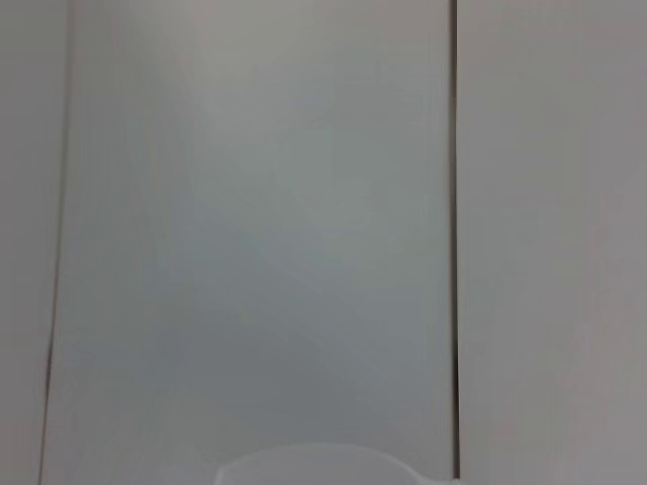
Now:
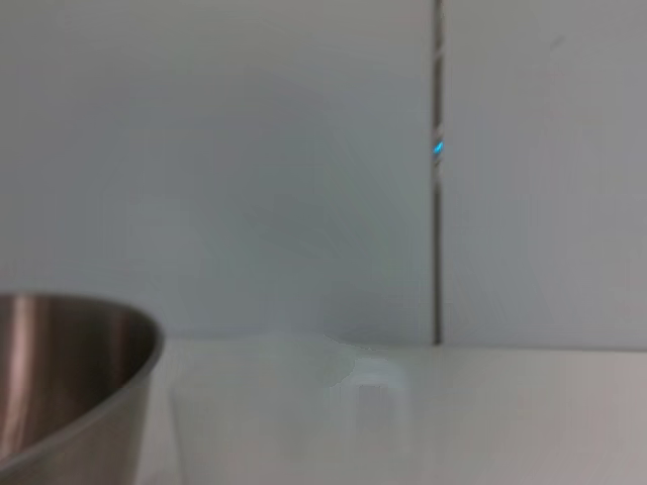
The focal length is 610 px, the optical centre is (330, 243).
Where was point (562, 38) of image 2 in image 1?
[570, 309]
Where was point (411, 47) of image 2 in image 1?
[431, 303]
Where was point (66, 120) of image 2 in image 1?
[129, 338]
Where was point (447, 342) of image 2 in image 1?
out of view
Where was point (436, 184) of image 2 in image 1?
[453, 433]
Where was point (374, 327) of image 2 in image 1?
out of view
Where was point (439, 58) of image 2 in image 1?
[456, 314]
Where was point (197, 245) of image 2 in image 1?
[225, 466]
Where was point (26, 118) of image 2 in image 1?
[97, 333]
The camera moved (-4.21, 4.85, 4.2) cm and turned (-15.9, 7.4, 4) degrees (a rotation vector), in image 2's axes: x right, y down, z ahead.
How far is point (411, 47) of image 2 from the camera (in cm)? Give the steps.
Same point in image 1: (431, 303)
Lens distortion: small
With the camera's turn undone = (431, 303) rotated by (15.9, -7.4, -4) degrees = (350, 128)
Parallax in y = 128 - 47 = 81 px
Pixels from centre = 128 - 243 = -115 px
Depth = (focal length · move down - pixels from centre · move ahead) / parallax = (610 · 4.85 - (-115) · 4.2) / 81 = (2958.5 - (-483)) / 81 = 3441.5 / 81 = 42.5 cm
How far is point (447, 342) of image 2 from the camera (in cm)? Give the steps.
Same point in image 1: out of view, so can't triangulate
Estimated depth ≈ 47.1 cm
